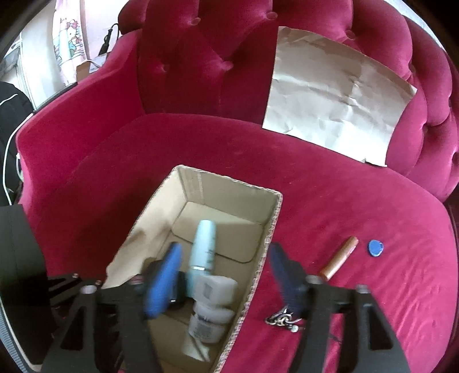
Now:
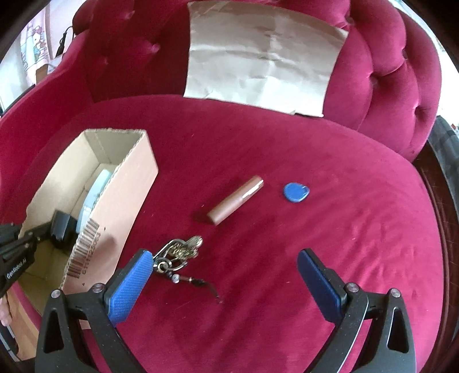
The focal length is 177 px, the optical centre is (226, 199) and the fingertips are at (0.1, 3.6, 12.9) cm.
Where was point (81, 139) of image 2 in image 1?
[174, 176]
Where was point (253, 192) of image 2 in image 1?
[352, 250]
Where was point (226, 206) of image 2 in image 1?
[335, 263]
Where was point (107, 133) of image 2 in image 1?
[218, 179]
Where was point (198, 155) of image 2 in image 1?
[302, 207]
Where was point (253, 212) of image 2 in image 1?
[350, 266]
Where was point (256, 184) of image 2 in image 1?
[355, 244]
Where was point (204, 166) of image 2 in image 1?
[310, 220]
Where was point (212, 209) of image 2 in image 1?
[325, 267]
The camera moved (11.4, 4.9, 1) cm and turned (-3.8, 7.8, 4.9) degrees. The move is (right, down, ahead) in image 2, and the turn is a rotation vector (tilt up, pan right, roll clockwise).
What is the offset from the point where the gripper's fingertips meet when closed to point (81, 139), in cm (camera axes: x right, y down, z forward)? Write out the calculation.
Match in image 1: (174, 176)
Lens distortion: too large to triangulate
Estimated depth ≈ 17.1 cm
Right of the camera ≈ -20.1 cm
Down from the camera ≈ -8.3 cm
Offset = (right, down, depth) − fingertips = (-20.1, -8.3, 17.1) − (0.1, 3.6, 12.9) = (-20.2, -11.9, 4.2) cm
Is that point where the fingertips would close? no
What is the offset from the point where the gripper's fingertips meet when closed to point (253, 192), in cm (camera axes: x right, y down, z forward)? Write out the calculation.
Match in image 1: (352, 250)
Lens distortion: too large to triangulate
Estimated depth ≈ 19.7 cm
Right of the camera = (x − centre x) × depth ÷ focal length = (253 − 226) × 19.7 ÷ 177 = 3.0 cm
Down from the camera = (y − centre y) × depth ÷ focal length = (192 − 199) × 19.7 ÷ 177 = -0.8 cm
Offset = (right, down, depth) − fingertips = (3.0, -0.8, 19.7) − (0.1, 3.6, 12.9) = (2.9, -4.4, 6.8) cm
Is that point where the fingertips would close? no
